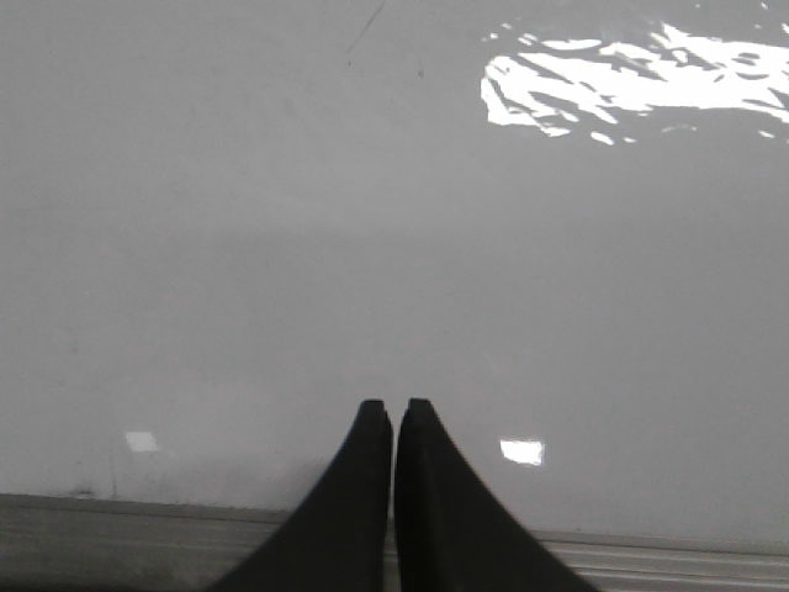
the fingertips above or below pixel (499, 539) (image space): above
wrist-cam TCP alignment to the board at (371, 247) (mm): left: 5, then up: 22
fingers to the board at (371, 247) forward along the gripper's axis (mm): 53
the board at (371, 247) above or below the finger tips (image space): above
